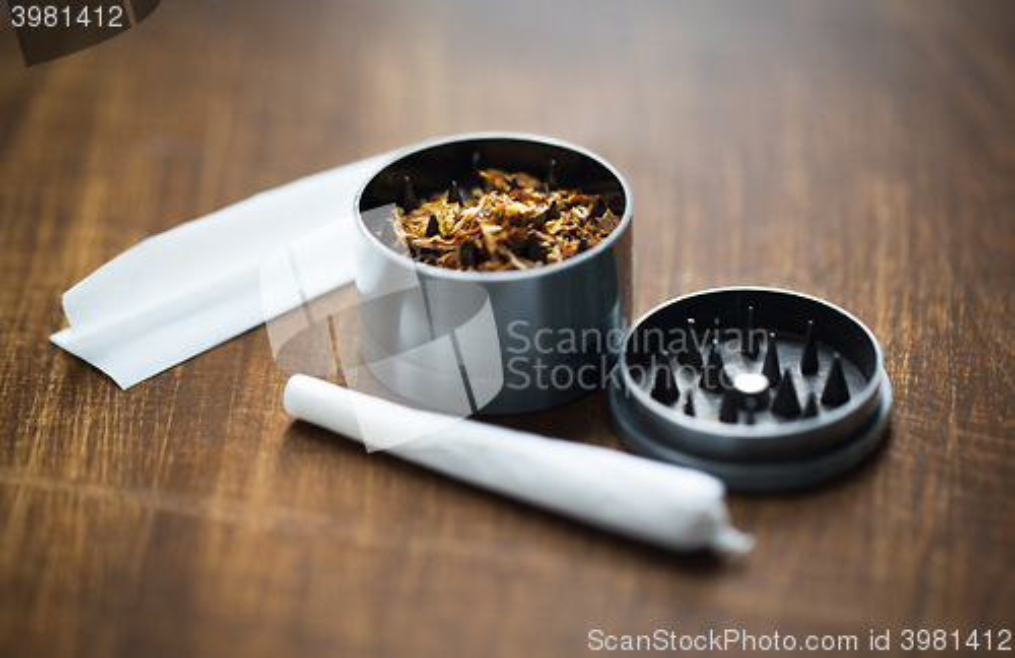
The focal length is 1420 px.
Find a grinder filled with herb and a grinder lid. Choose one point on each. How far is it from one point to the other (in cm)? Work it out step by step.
Grinder filled with herb: at (498, 224), depth ≈ 26.0 cm
Grinder lid: at (752, 388), depth ≈ 24.6 cm
Difference in the image plane ≈ 5.3 cm
Depth difference = 26.0 - 24.6 = 1.4 cm
Straight-line distance = √(difference in the image plane² + depth difference²) = √(5.3² + 1.4²) = 5.5 cm
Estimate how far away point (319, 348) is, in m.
0.28
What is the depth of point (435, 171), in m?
0.29
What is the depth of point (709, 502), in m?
0.22
